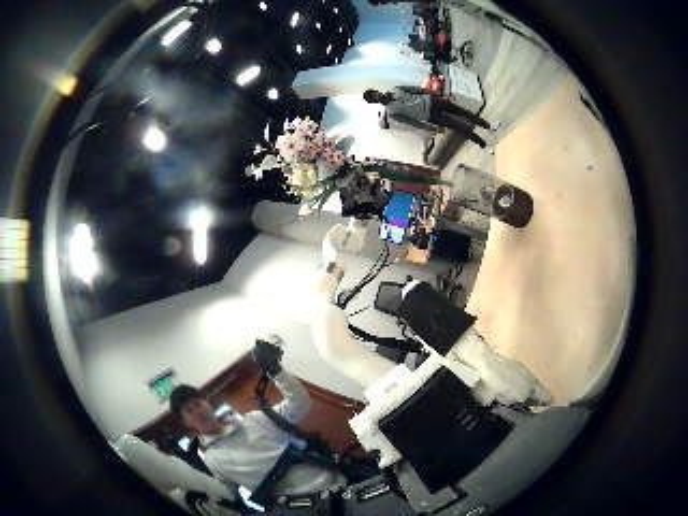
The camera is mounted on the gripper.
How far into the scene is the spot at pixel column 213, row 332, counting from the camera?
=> 1.37 meters
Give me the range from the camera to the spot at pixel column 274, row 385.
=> 1.08 meters
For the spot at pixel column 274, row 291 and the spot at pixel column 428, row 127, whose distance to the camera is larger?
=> The spot at pixel column 274, row 291
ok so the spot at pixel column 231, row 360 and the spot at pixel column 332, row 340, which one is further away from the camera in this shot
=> The spot at pixel column 231, row 360
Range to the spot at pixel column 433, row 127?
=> 1.33 meters
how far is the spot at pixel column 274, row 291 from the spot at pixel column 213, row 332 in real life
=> 0.96 meters
